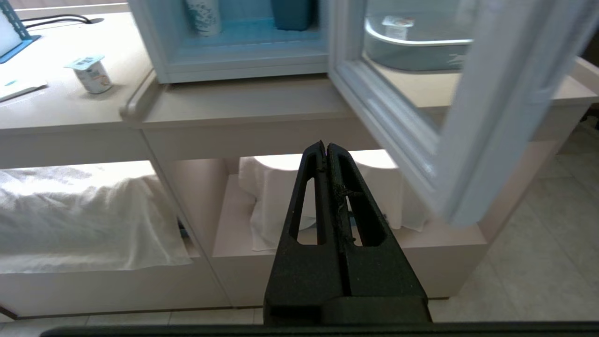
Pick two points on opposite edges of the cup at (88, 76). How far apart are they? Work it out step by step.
Physical size ≈ 7.5 cm
Endpoints: (83, 56), (94, 94)
Size in pixels = √((94 - 83)² + (94 - 56)²) = 40 px
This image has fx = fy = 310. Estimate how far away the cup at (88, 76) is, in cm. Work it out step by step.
Distance from the camera = focal length · physical size / size in pixels = 310 · 7.5 / 40 = 58.1 cm
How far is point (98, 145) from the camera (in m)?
0.590
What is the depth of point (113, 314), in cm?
118.7
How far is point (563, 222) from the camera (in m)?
1.387
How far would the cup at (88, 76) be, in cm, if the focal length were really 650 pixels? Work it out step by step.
Distance from the camera = focal length · physical size / size in pixels = 650 · 7.5 / 40 = 121.9 cm
